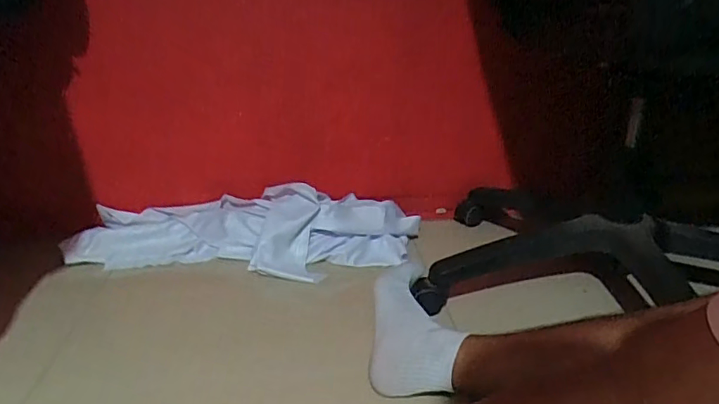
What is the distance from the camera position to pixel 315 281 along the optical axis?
0.947m

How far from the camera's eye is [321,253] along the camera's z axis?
1.019m

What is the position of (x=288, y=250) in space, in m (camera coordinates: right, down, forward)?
(-0.137, 0.093, 0.986)

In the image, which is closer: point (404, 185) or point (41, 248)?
point (41, 248)

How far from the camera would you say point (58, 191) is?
0.964 metres

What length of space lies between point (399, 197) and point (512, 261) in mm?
425

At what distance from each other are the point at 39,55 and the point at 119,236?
354 mm

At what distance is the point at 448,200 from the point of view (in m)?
1.313

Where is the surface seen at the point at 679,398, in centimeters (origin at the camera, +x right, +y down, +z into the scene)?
(18.2, 11.2, 29.3)

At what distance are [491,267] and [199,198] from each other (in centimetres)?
73.7

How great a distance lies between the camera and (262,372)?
0.729m

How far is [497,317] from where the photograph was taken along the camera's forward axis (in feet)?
3.032

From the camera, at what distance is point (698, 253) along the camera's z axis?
92.2 centimetres

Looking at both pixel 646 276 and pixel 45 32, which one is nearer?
pixel 45 32

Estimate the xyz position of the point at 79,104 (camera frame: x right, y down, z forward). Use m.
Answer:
(-0.572, -0.199, 1.052)

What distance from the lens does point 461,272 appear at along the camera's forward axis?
2.813ft

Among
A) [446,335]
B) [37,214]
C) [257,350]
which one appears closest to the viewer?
[446,335]

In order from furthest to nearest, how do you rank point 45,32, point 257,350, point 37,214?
point 37,214, point 45,32, point 257,350

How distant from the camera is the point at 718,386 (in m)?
0.282

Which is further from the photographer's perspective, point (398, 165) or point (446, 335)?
point (398, 165)

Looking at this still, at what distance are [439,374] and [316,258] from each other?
41.9 centimetres

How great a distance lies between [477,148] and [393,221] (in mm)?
259

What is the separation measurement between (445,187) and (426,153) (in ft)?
0.659
